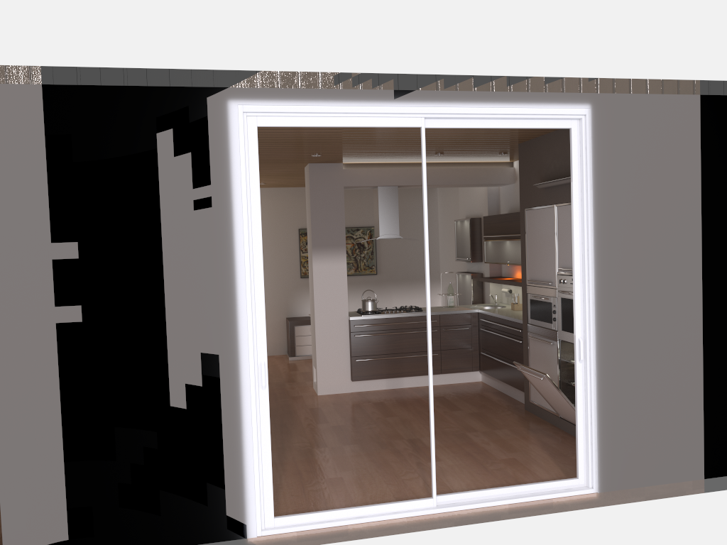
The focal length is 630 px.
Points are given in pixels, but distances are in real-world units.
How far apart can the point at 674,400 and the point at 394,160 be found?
4.05 m

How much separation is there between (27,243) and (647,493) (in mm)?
4287

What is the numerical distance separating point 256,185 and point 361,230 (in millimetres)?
6642

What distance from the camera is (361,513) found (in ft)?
13.1

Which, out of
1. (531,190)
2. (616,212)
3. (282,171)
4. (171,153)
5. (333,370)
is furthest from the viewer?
(282,171)

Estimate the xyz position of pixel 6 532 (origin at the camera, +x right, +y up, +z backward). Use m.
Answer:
(-2.00, -1.46, -3.53)

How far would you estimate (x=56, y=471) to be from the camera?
11.7 feet

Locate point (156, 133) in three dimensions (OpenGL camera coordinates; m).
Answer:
(-1.19, 0.80, -3.61)

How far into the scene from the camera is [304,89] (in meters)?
3.78

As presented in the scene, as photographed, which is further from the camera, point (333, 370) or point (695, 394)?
point (333, 370)

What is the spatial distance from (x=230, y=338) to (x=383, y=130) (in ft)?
7.89

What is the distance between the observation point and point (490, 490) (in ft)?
13.8

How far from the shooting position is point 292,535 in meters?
3.87

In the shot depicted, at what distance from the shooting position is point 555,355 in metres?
5.80

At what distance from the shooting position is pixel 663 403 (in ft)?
14.4

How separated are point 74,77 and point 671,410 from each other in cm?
437

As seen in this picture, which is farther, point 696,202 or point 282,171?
point 282,171

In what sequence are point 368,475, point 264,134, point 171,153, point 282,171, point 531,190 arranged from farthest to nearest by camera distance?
point 282,171
point 531,190
point 264,134
point 368,475
point 171,153

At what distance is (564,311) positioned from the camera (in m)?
5.59

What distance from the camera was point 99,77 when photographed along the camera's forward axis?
354 centimetres

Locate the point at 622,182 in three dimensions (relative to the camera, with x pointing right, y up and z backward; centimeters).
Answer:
(175, 61, -425)

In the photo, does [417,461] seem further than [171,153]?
Yes

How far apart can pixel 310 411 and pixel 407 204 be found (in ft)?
16.0
